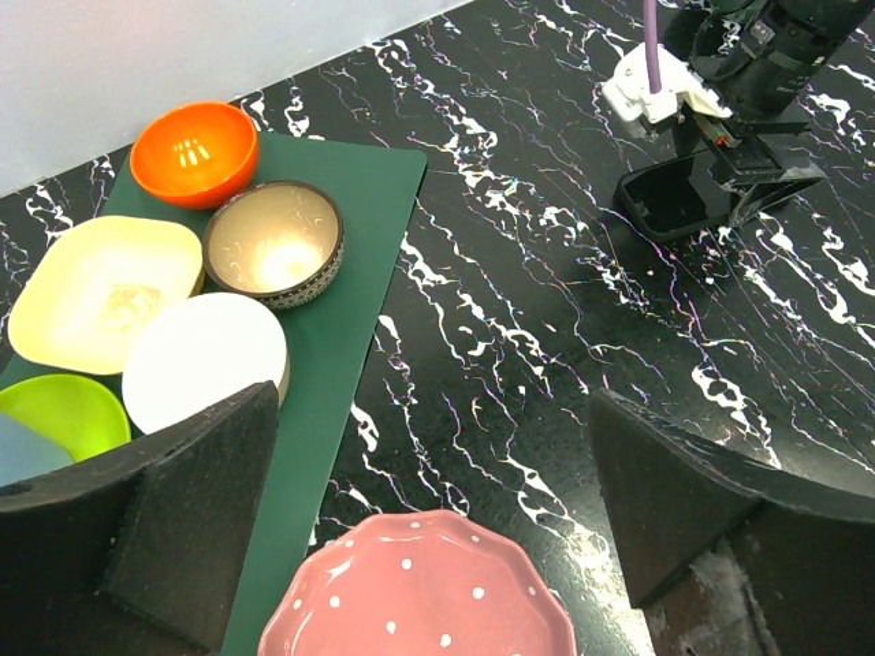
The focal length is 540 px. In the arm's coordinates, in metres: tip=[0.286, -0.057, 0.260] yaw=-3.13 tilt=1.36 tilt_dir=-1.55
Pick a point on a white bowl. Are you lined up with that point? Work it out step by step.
White bowl: pixel (213, 345)
Where the gripper would land if lowered straight down: (459, 527)
Gap right in the picture: about -0.183 m
Gap up in the picture: about 0.127 m
Picture right, in the arm's axes = (cos(yaw), sin(yaw)) = (cos(-3.13), sin(-3.13)) = (-1.000, -0.012)
Picture up, in the arm's axes = (-sin(yaw), cos(yaw)) = (0.012, -1.000)
Move = gap right * picture right + gap up * picture up = -0.183 * (-1.000, -0.012) + 0.127 * (0.012, -1.000) = (0.185, -0.125) m
New position = tip + move = (0.286, -0.057) + (0.185, -0.125) = (0.471, -0.182) m
Distance to move = sqrt(0.185^2 + (-0.125)^2) = 0.223 m
Lined up (within 0.02 m)? 0.223 >= 0.02, so no
